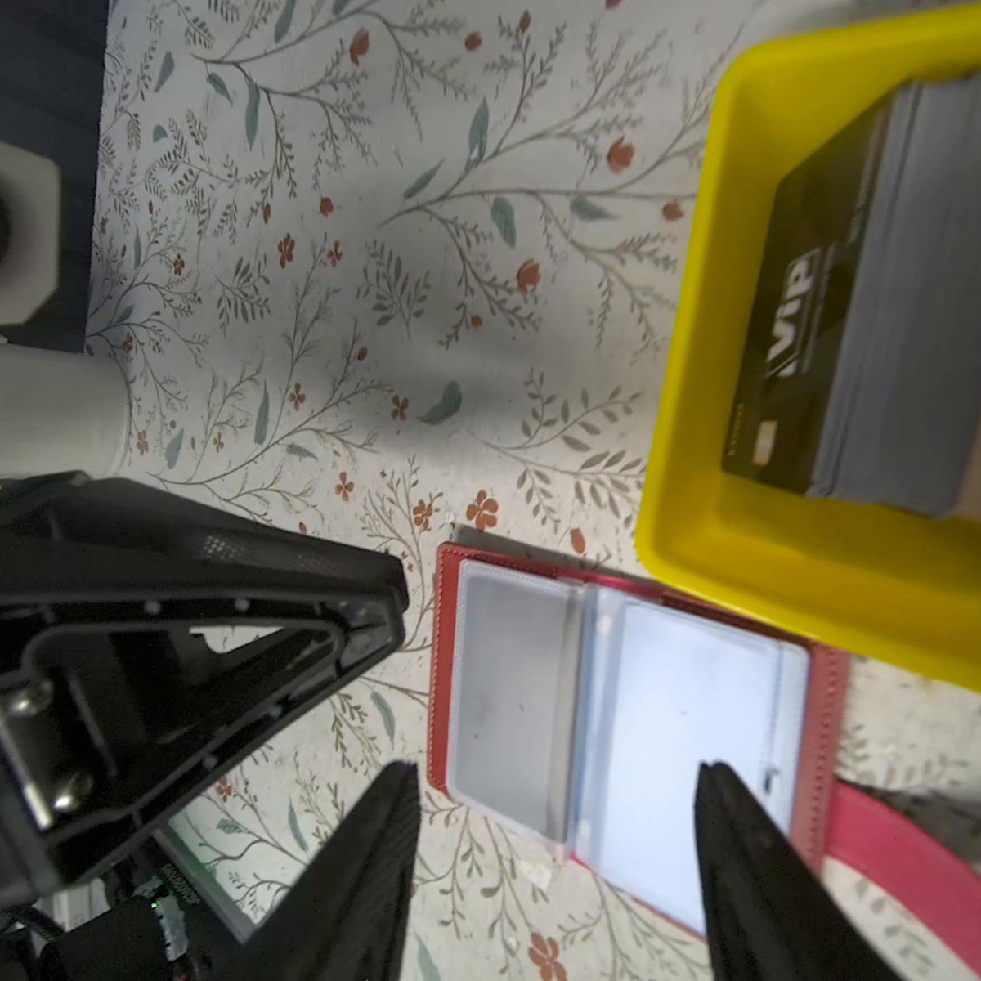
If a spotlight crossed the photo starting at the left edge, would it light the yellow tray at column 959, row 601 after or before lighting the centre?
After

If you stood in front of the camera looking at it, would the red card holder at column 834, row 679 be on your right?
No

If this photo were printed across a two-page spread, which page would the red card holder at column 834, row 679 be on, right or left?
Right

